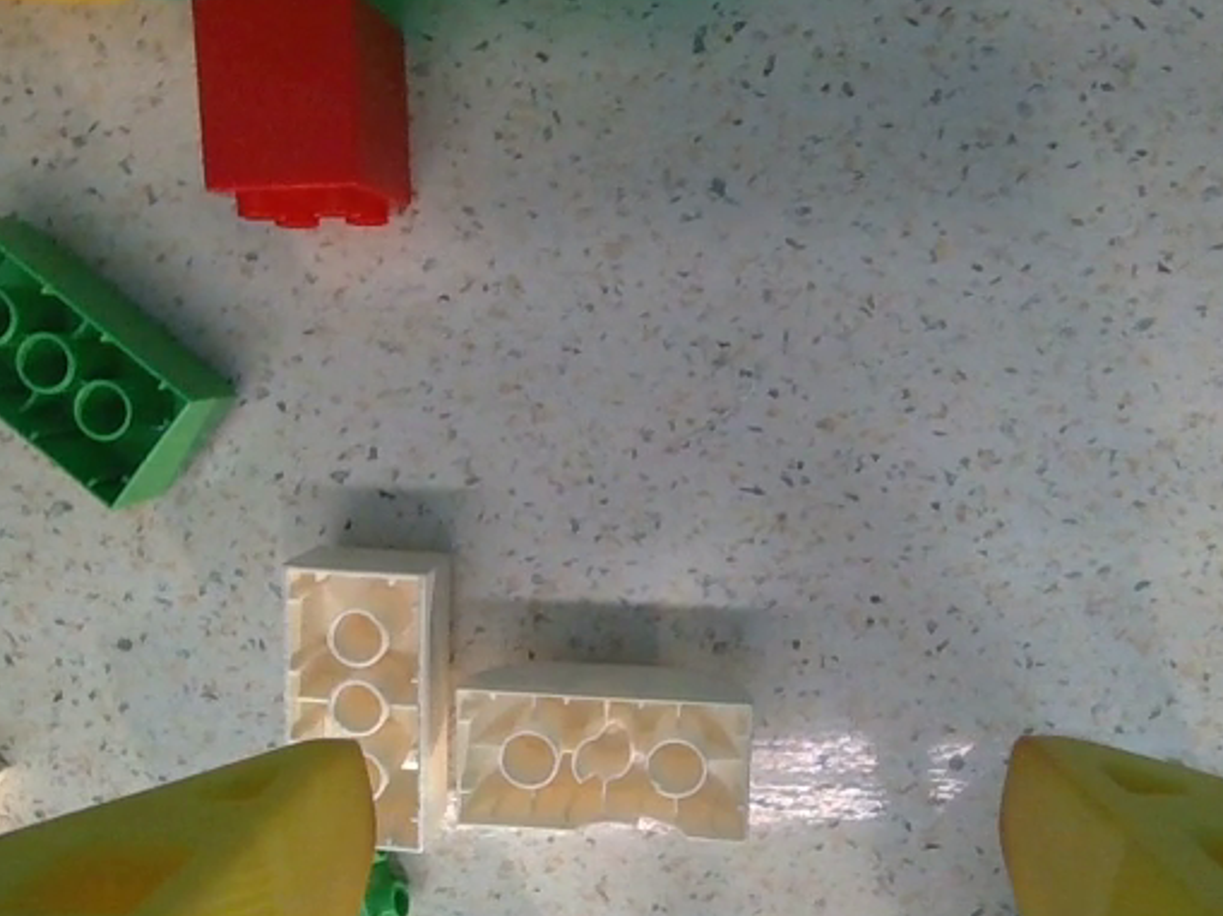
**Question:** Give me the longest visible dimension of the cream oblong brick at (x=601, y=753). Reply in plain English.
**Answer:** The physical length of the cream oblong brick at (x=601, y=753) comes to roughly 6.5 centimeters.

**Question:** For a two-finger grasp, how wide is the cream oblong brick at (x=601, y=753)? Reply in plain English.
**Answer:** The breadth of the cream oblong brick at (x=601, y=753) is about 3.3 centimeters.

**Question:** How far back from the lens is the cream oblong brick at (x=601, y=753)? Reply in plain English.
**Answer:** The distance from the camera to the cream oblong brick at (x=601, y=753) is 20.3 centimeters.

